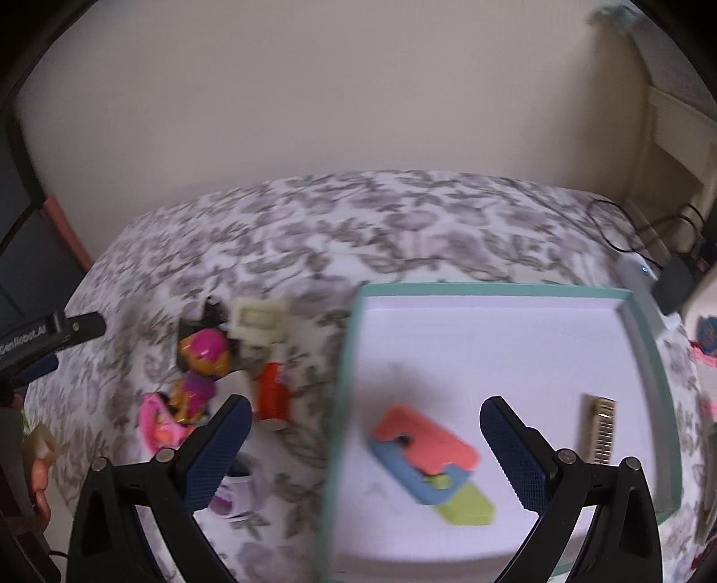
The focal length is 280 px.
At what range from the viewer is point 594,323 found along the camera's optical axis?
0.203 m

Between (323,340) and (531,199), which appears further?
(531,199)

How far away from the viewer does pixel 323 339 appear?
0.244 meters

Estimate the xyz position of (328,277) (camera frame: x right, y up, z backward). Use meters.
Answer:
(-0.037, 0.040, -0.288)

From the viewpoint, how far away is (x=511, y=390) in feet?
0.610

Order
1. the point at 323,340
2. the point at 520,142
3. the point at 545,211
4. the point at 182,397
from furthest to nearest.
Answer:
the point at 520,142 > the point at 545,211 > the point at 323,340 > the point at 182,397

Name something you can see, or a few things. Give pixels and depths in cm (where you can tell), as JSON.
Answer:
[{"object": "black charger", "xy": [672, 283]}, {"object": "gold patterned lighter", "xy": [598, 428]}, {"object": "teal-rimmed white tray", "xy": [354, 359], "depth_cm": 21.0}, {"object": "red tube", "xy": [271, 395], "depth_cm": 19.2}, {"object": "pink-capped doll", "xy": [202, 359], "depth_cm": 19.0}]

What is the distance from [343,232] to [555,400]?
291mm

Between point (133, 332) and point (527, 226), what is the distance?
0.557 metres

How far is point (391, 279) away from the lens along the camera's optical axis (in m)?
0.273

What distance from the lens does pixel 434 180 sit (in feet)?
1.280

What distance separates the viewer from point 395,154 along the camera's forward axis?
1.382 ft

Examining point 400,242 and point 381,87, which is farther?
point 381,87

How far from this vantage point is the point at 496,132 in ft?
1.148

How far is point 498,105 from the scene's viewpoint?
31.4 cm

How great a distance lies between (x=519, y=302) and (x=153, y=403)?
0.341 metres

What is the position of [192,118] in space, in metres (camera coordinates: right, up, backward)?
(-0.378, 0.436, -0.400)

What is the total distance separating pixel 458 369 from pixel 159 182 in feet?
2.691
